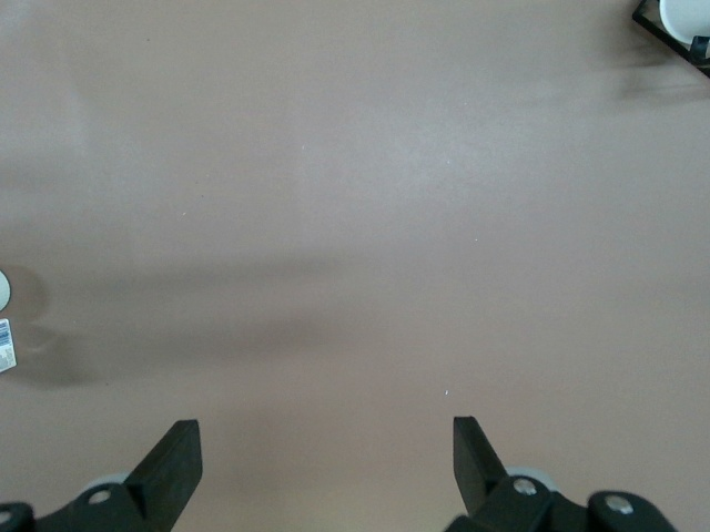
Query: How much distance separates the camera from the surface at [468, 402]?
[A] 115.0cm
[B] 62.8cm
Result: [B]
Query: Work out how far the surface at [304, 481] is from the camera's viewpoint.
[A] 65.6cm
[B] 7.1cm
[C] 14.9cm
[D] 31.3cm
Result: [A]
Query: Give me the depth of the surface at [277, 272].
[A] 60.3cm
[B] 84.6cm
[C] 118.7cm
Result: [A]
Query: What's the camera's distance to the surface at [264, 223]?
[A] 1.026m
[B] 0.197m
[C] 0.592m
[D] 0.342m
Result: [C]
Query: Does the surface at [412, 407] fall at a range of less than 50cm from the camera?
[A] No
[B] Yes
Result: [A]
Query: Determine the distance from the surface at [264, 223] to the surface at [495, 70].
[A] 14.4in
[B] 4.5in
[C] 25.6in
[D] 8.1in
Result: [A]
